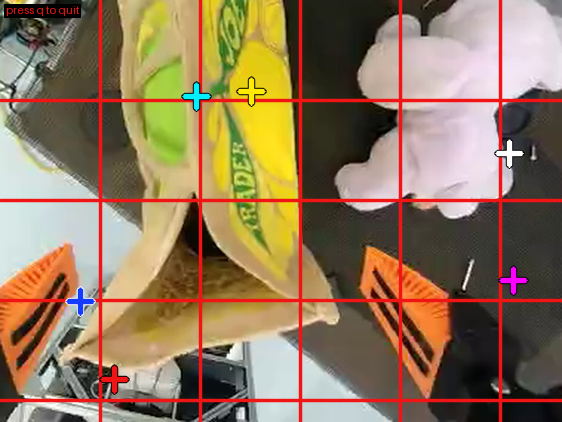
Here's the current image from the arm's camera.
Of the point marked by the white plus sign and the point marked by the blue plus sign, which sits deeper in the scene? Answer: It's the point marked by the blue plus sign.
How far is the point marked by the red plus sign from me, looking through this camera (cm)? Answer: About 84.4 cm.
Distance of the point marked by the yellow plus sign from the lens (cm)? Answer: It's about 38.3 cm away.
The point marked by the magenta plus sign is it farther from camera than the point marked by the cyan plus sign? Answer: yes
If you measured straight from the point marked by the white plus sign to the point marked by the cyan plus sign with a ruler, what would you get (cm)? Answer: 55.7 cm or so.
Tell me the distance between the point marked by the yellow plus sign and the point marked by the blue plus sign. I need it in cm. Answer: Looks like 123.1 cm.
